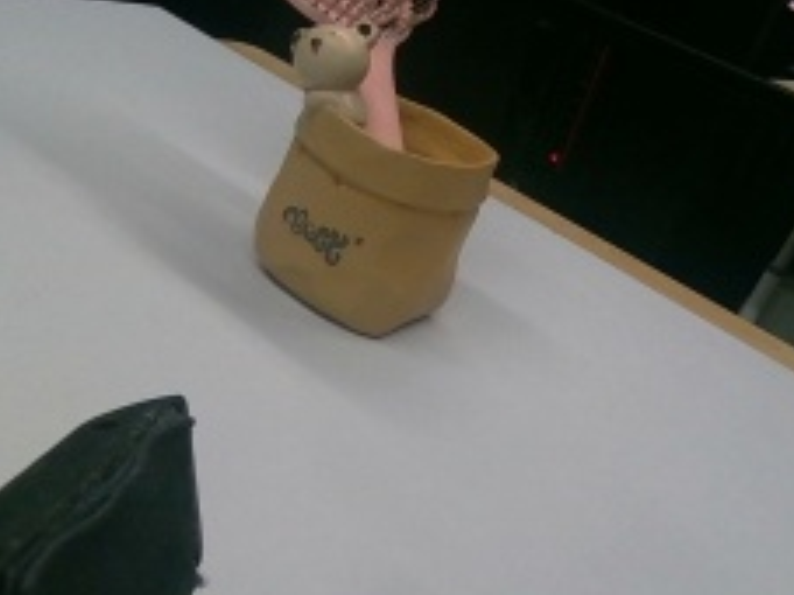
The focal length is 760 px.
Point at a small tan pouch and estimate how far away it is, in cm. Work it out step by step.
Position in the image: (369, 215)
Edge pixels: (280, 171), (460, 249)
Size in the image = √((460 − 280)² + (249 − 171)²) = 196 px
Real size ≈ 7.6 cm
Depth = focal length × real size / size in the image = 760 × 7.6 / 196 = 29.5 cm
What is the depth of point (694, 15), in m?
1.533
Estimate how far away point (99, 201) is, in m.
0.327
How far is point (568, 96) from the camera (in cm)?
188.7
